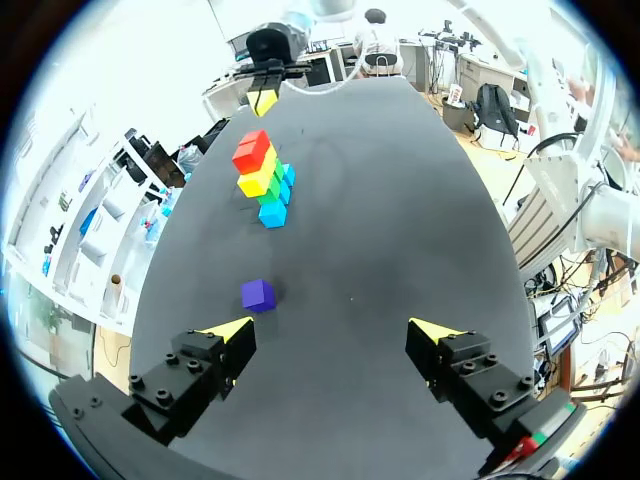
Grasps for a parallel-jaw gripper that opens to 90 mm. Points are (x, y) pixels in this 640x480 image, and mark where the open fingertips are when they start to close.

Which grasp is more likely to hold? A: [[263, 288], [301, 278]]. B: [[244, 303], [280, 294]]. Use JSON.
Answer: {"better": "B", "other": "finger_hits_object"}

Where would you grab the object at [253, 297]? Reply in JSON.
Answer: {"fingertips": [[245, 325], [279, 271]]}

